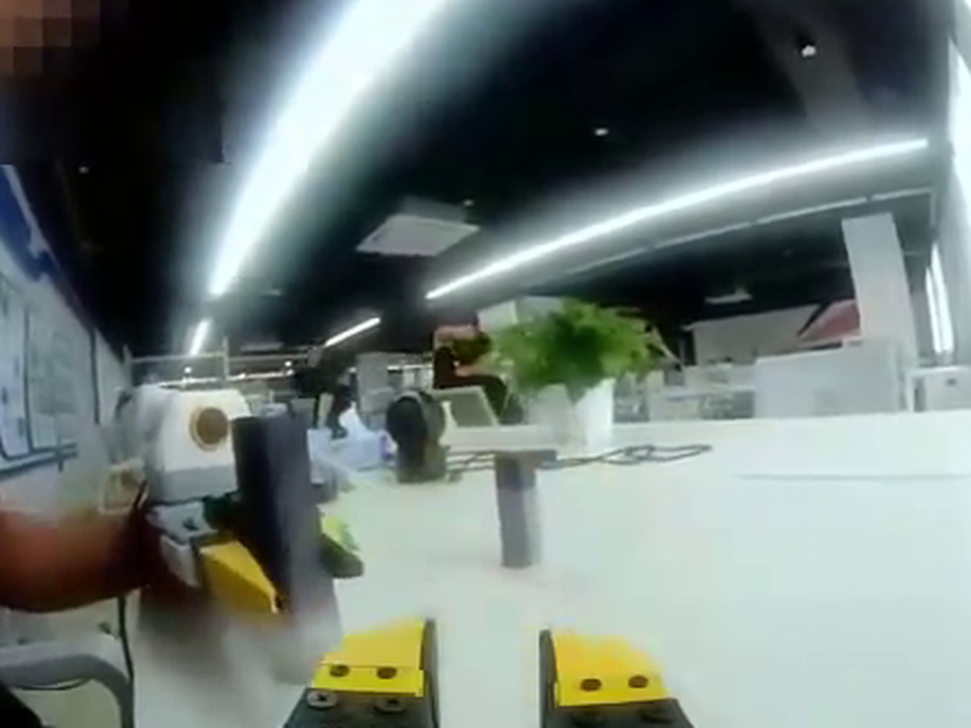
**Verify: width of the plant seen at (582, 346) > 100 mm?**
yes

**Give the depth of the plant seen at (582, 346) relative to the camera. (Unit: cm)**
96.6 cm

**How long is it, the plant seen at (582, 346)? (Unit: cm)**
32.2 cm

